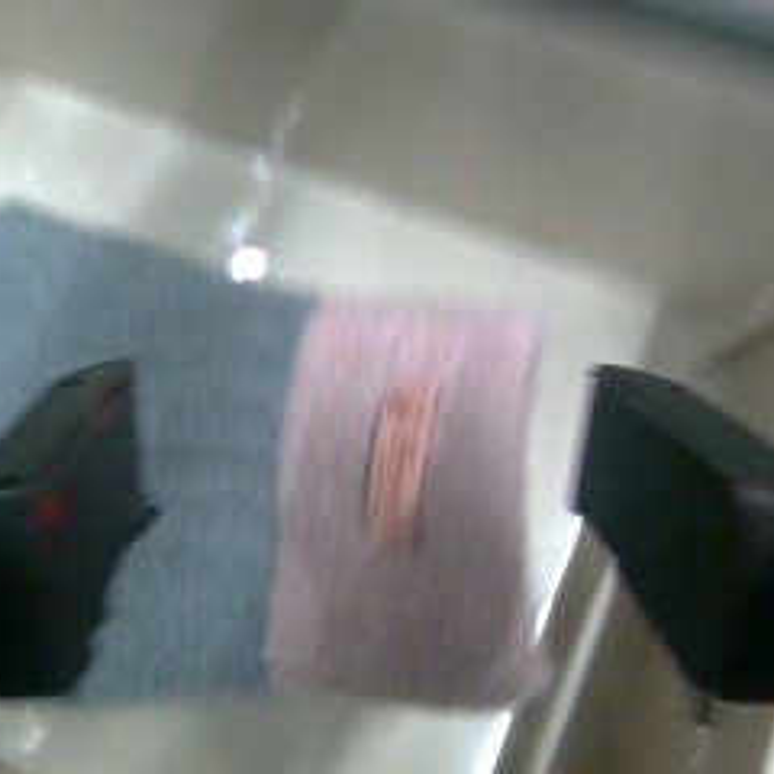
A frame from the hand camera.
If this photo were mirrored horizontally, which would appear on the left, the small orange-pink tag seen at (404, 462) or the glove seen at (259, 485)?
The small orange-pink tag.
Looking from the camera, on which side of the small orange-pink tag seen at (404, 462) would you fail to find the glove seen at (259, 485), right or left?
Right.
